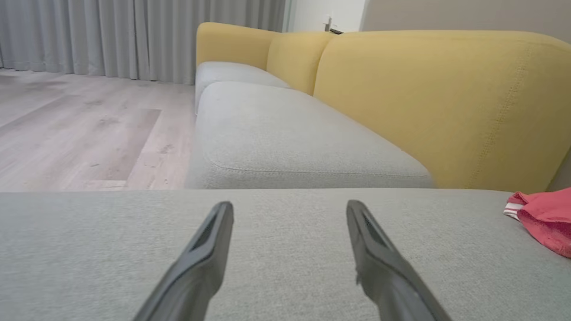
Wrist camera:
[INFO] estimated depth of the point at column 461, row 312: 0.21 metres
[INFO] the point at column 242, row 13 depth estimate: 3.28 metres
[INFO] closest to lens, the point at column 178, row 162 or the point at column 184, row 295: the point at column 184, row 295
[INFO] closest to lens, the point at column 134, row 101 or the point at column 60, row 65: the point at column 134, row 101
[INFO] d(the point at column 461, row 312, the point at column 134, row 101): 2.54 metres
